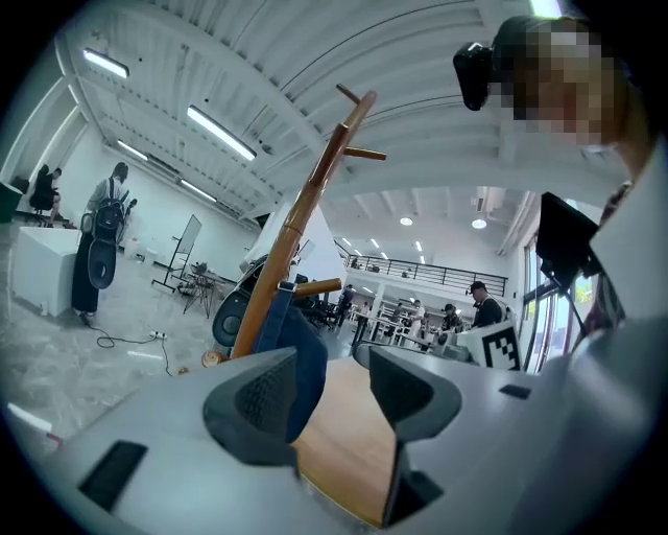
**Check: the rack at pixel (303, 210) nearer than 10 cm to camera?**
no

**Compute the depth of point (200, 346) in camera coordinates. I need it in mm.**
It's roughly 1656 mm from the lens.

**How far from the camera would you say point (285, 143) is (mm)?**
I'd estimate 1909 mm.

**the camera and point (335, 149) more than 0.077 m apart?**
yes

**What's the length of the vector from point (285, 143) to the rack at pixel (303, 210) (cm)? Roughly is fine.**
254 cm

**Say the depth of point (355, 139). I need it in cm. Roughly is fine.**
Close to 158 cm.

